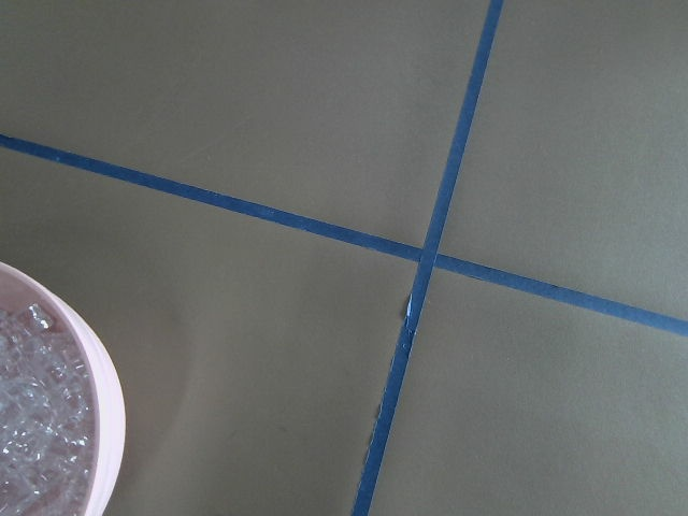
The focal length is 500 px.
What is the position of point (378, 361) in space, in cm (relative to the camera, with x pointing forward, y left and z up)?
(33.7, -2.3, -7.1)

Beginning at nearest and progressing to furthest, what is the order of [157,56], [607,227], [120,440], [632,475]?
1. [120,440]
2. [632,475]
3. [607,227]
4. [157,56]

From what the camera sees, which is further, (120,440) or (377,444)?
(377,444)

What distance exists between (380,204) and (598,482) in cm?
23.2

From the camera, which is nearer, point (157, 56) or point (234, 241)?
point (234, 241)

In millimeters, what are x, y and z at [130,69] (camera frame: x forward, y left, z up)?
(395, 171, 149)

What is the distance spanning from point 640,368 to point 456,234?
15.0 cm

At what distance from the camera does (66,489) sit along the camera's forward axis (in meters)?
0.282

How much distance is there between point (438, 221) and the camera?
35.8cm

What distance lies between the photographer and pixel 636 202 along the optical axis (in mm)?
358

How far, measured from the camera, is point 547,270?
0.348 metres

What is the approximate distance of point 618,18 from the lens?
0.394 meters

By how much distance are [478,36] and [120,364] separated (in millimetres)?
363

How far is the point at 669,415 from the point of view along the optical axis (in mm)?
324

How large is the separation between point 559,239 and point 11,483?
1.242ft

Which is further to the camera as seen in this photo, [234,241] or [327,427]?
[234,241]

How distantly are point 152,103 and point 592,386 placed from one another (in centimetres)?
38.0

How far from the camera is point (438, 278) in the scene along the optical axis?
349 mm

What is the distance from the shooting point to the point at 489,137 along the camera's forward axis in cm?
37.3

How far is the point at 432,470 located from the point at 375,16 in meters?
0.342

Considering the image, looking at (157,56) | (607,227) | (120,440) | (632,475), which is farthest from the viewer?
(157,56)

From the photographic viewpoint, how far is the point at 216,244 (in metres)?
0.359

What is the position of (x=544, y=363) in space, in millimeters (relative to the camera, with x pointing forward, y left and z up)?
(334, -134, -72)
